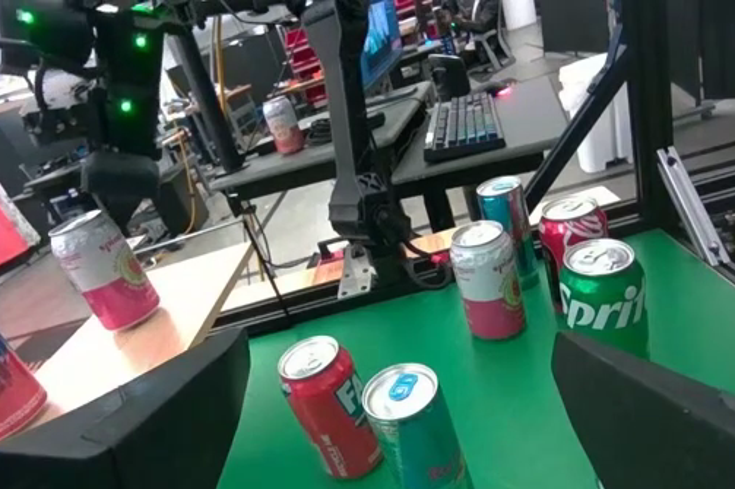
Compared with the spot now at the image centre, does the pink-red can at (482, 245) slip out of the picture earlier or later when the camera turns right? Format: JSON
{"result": "later"}

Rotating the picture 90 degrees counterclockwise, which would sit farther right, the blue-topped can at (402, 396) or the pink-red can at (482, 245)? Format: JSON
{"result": "the blue-topped can"}

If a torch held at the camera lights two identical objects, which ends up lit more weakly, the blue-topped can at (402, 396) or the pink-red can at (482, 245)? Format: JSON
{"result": "the pink-red can"}

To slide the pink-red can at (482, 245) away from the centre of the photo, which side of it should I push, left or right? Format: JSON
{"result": "left"}

